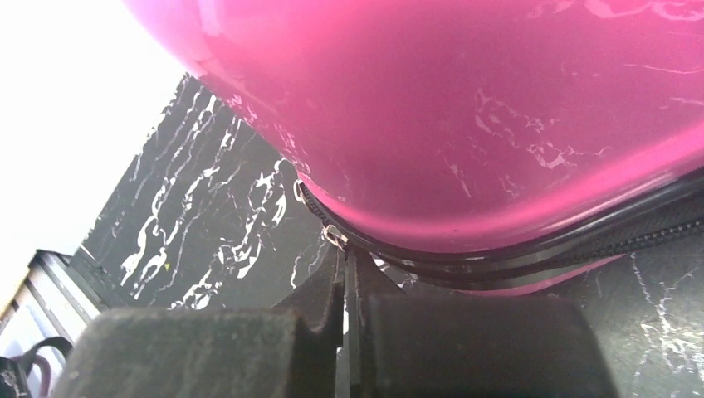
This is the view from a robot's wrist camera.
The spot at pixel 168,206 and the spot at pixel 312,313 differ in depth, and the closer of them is the spot at pixel 312,313.
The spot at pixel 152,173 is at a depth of 42.4cm.
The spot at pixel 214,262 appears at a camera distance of 31.7cm.
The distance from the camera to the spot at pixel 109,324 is 3.3cm.
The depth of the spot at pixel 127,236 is 39.8cm.
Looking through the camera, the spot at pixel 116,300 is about 36.4cm away.
